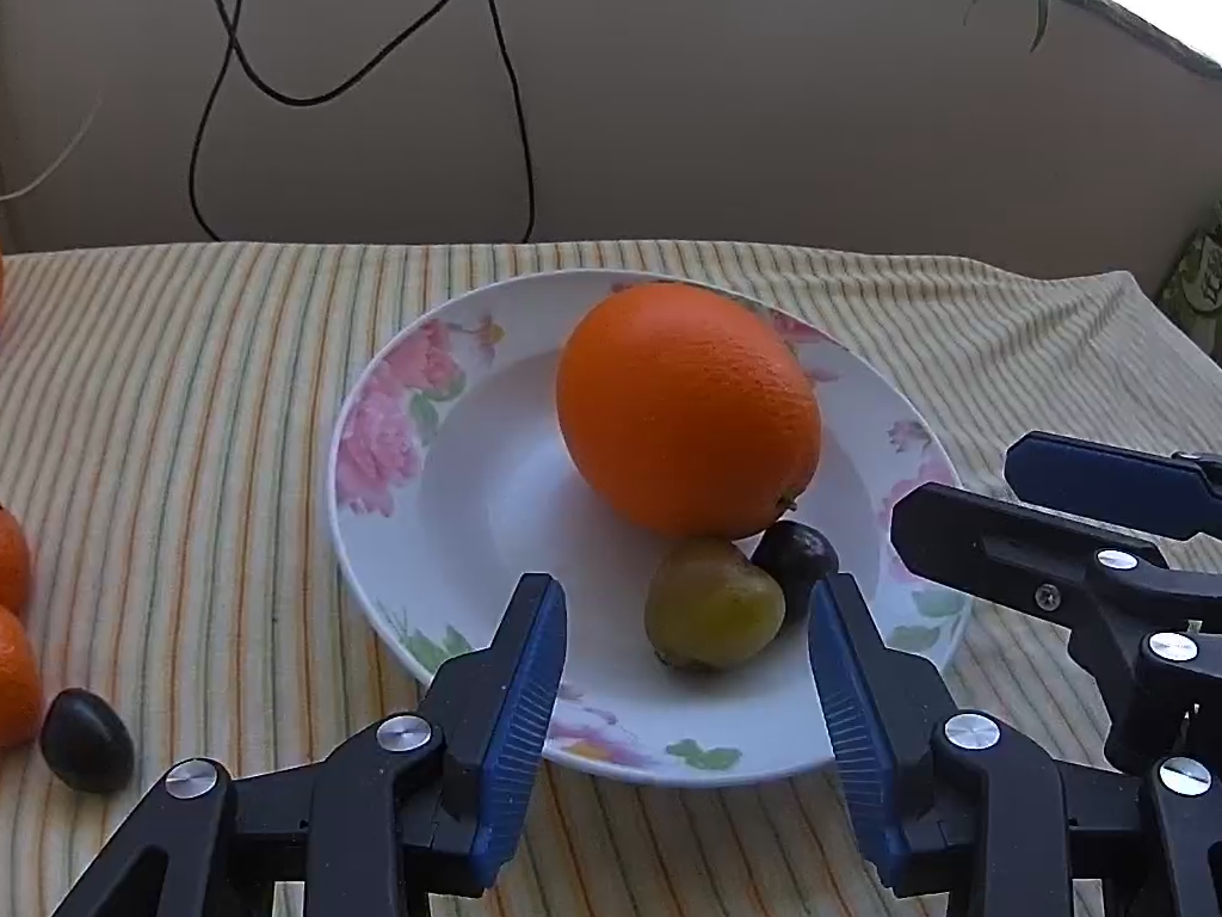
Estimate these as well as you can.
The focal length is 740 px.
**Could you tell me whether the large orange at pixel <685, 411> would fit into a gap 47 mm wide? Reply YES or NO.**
NO

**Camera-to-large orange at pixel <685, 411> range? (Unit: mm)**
about 169 mm

